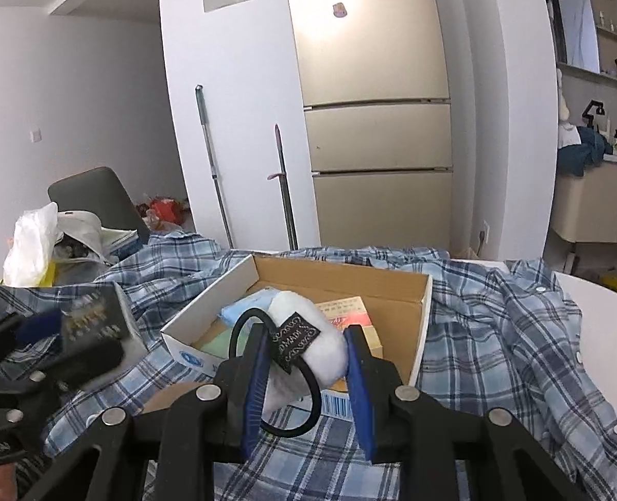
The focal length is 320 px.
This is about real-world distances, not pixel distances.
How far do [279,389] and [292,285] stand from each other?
12.17 inches

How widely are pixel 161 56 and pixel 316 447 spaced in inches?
159.15

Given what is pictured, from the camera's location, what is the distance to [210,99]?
159.5 cm

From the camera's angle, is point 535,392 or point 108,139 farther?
point 108,139

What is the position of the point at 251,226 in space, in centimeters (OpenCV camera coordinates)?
(-34.4, -14.7, 189.6)

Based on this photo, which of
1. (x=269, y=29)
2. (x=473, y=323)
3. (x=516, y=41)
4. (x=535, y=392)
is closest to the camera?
(x=535, y=392)

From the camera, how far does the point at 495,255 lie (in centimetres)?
124.3

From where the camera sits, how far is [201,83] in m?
1.56

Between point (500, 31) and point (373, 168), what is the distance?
30.89 inches

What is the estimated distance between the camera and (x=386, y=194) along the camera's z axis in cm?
112.0

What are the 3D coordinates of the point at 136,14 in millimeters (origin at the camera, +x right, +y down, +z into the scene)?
(-1845, -2574, 2333)

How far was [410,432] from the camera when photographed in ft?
0.21

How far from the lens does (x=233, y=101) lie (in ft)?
5.17

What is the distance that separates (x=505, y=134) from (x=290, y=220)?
1022 mm

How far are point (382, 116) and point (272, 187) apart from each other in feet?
2.91

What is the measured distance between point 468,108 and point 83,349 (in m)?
1.72

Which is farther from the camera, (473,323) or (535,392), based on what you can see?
(473,323)

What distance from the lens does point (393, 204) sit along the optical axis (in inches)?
44.56

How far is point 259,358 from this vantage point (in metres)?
0.10

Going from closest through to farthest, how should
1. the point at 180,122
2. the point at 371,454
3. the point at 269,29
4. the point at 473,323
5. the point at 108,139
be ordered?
1. the point at 371,454
2. the point at 473,323
3. the point at 269,29
4. the point at 180,122
5. the point at 108,139

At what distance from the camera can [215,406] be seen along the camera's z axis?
0.237ft

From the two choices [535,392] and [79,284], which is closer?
[535,392]

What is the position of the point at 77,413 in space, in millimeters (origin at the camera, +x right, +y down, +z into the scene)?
(-225, 160, 217)
